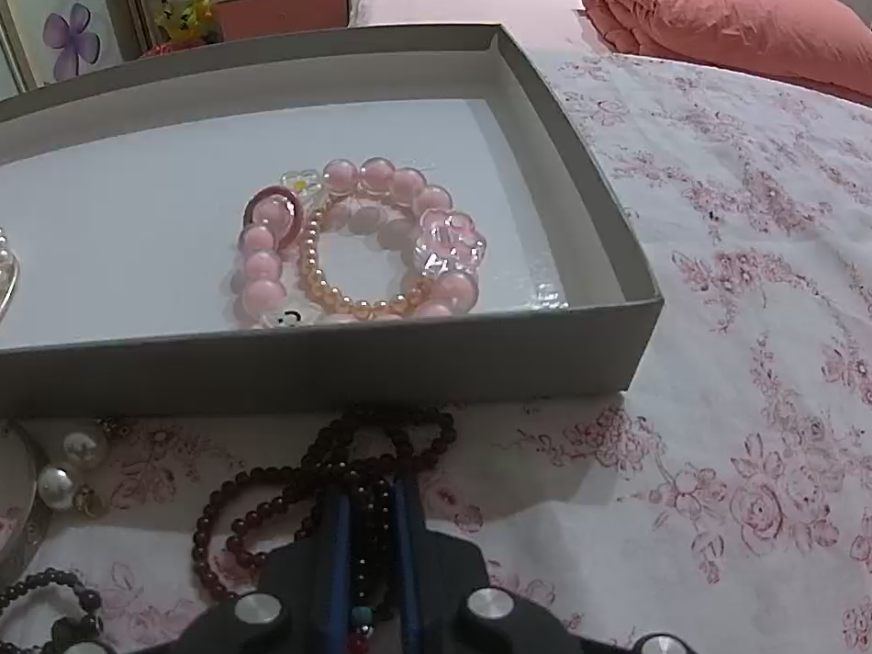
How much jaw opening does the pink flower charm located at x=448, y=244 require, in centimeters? around 2.2 centimetres
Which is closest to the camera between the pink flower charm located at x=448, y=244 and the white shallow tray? the pink flower charm
